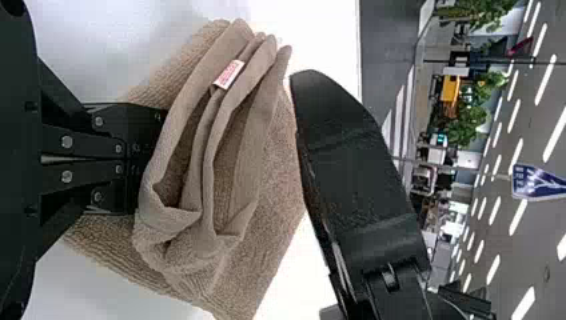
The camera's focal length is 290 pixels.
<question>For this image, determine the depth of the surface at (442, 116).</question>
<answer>969 cm</answer>
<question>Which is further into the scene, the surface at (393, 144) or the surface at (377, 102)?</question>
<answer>the surface at (393, 144)</answer>
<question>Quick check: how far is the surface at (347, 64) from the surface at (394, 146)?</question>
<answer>543 cm</answer>
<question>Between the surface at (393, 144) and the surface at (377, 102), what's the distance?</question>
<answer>162 cm</answer>
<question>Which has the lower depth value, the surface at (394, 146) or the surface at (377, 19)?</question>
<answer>the surface at (377, 19)</answer>
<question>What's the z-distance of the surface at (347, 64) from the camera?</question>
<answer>47 cm</answer>
